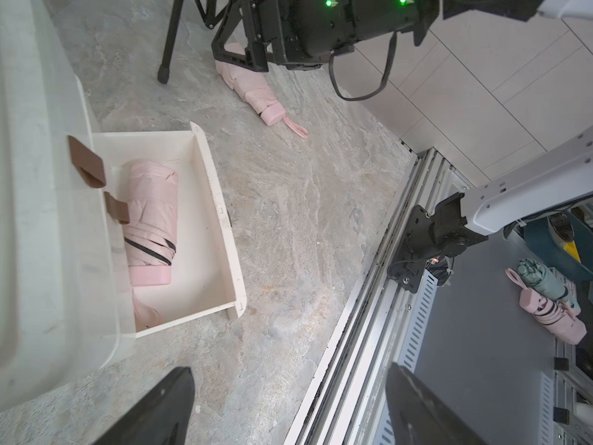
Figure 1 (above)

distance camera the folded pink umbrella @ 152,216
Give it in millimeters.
327
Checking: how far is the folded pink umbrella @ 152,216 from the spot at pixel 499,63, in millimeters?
701
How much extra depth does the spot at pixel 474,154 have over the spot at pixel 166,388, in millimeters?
591
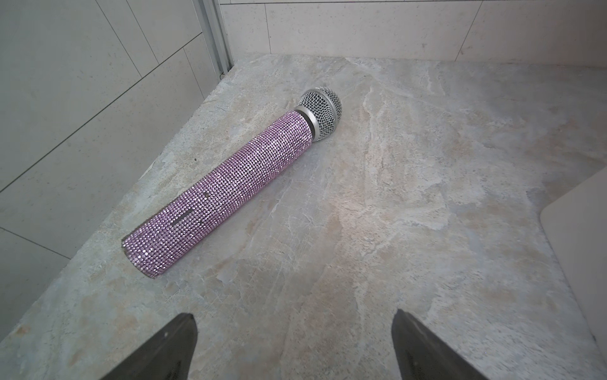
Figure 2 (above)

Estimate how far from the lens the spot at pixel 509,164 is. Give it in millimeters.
209
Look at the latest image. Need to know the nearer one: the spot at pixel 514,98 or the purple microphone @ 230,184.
purple microphone @ 230,184
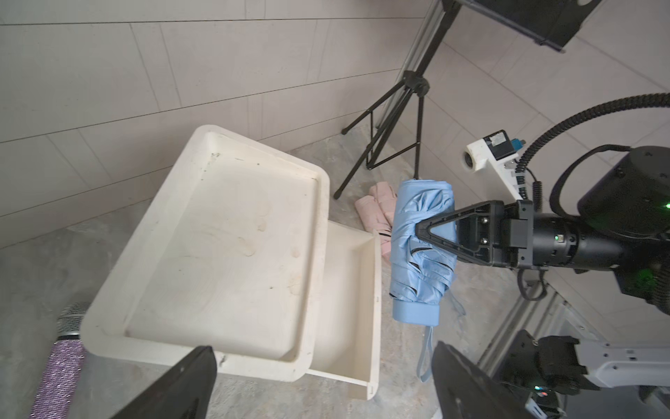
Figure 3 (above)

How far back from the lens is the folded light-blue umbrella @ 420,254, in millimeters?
284
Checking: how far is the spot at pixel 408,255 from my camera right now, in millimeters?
283
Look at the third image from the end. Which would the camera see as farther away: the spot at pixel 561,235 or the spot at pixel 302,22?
spot at pixel 561,235
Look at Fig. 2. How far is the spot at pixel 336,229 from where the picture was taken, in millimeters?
184
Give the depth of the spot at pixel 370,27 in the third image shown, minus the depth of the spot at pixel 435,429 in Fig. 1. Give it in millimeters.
534
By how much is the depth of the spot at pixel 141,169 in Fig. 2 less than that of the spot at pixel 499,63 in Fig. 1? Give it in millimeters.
230
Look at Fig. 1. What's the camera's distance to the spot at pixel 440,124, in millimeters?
653
